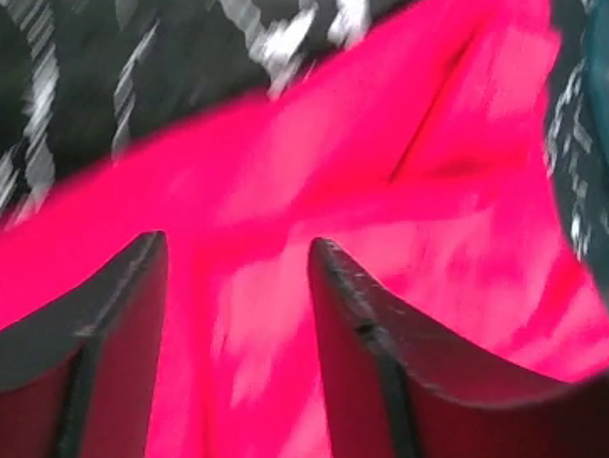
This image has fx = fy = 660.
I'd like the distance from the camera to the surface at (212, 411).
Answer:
217 millimeters
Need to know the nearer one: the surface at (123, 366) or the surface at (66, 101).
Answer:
the surface at (123, 366)
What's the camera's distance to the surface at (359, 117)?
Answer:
237 millimeters
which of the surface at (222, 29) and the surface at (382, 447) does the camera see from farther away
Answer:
the surface at (222, 29)
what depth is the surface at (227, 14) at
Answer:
219 millimeters
